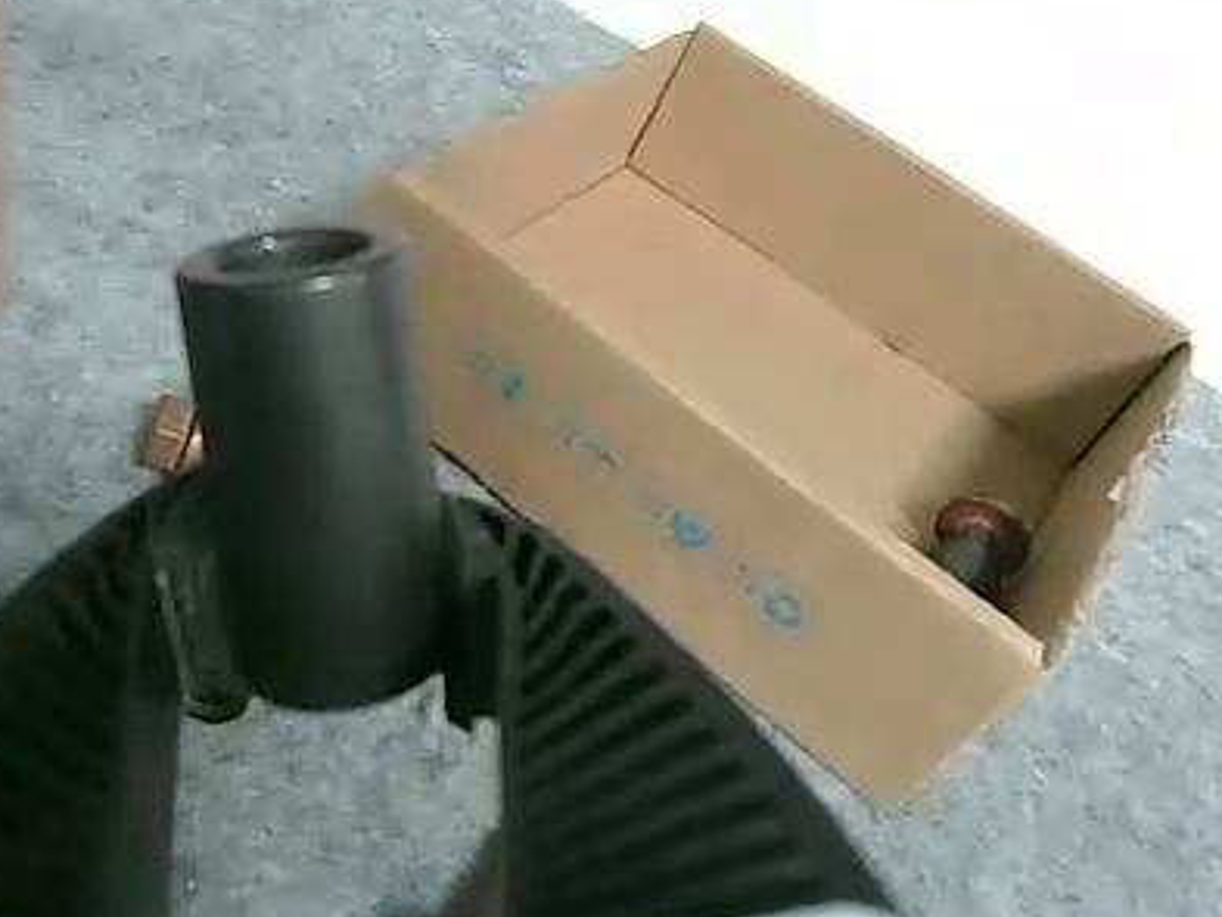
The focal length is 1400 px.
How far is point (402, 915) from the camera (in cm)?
22.1
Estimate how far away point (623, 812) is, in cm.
8.7
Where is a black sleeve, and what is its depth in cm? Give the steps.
Pixel: (300, 427)
Opposite edges: (282, 226), (354, 706)
Span in pixels = √((354 − 282)² + (706 − 226)²) = 485 px
Real span ≈ 3.8 cm
Depth = focal length × real span / span in pixels = 1400 × 3.8 / 485 = 11.0 cm
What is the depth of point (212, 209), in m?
0.345
